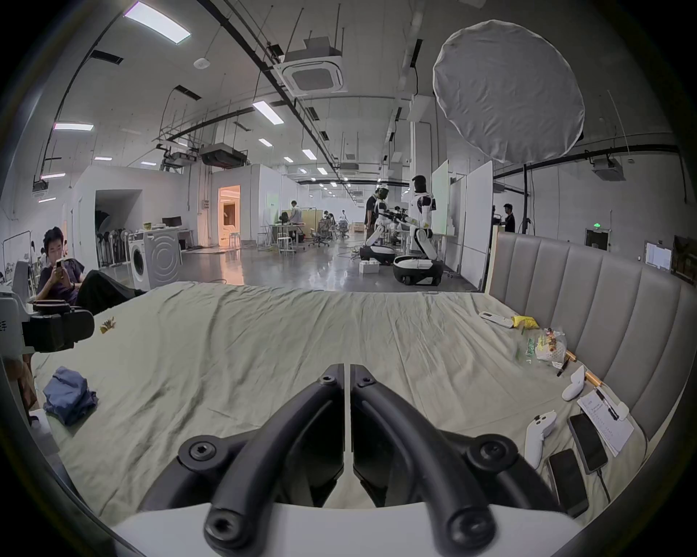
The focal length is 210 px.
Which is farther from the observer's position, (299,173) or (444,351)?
(299,173)

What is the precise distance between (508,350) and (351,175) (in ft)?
25.652

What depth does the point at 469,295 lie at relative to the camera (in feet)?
3.172

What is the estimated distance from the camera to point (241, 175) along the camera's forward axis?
6.255 m

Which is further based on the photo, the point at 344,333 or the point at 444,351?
the point at 344,333

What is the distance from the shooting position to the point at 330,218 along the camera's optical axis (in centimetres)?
685.0

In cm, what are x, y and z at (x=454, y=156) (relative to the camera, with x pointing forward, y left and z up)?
(546.4, -348.0, 403.4)

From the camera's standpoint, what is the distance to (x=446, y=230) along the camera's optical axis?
11.109ft

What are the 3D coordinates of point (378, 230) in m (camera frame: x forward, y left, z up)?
(4.027, -0.598, 0.963)

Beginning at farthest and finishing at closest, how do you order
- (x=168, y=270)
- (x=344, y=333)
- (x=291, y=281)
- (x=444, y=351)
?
1. (x=291, y=281)
2. (x=168, y=270)
3. (x=344, y=333)
4. (x=444, y=351)

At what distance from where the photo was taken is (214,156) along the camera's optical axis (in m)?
5.113

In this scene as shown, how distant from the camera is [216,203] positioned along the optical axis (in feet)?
21.037

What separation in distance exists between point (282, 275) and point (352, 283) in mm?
1248

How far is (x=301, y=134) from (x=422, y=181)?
18.916ft

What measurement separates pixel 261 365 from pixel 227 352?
0.119 metres

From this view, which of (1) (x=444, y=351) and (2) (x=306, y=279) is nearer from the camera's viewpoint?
(1) (x=444, y=351)

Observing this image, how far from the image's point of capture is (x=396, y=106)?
4771 millimetres

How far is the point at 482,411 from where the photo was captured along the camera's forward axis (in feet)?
0.998

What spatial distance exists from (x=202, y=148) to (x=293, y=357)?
7900 mm

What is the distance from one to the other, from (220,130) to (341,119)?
4.337 meters

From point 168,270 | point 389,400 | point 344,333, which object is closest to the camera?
point 389,400

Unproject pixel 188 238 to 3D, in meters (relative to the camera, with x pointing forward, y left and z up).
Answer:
(5.901, 5.790, 1.464)

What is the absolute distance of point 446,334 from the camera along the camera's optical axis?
612 mm
